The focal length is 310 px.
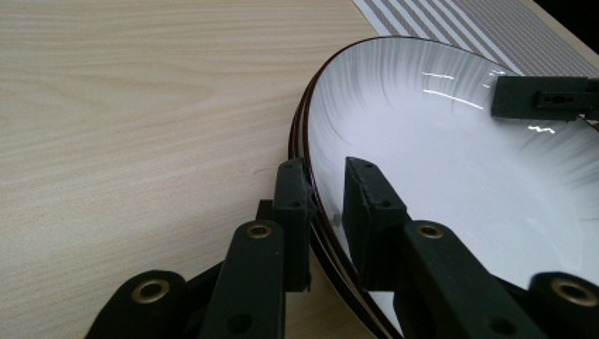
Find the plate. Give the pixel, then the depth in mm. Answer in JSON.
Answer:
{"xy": [458, 163], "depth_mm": 184}

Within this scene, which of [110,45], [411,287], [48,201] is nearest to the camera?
[411,287]

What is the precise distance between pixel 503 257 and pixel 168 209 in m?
0.168

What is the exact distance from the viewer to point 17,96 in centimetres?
14.6

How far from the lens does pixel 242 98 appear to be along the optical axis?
0.185 m

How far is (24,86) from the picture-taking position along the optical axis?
150 mm

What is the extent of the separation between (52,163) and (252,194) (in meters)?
0.089

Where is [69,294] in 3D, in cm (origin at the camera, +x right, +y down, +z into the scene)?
(-8.5, 4.6, 11.2)

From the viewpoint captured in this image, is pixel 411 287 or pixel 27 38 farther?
pixel 27 38

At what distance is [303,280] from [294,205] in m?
0.019

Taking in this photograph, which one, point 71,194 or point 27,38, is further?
point 27,38

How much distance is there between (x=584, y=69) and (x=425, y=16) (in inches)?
8.41

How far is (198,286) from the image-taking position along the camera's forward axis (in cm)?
6.5

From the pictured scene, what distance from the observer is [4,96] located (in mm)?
144

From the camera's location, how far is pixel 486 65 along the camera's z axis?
0.627 feet

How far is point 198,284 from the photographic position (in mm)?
65

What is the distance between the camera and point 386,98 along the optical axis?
0.186 meters

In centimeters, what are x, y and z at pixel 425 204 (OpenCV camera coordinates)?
(6.8, 1.8, 16.4)
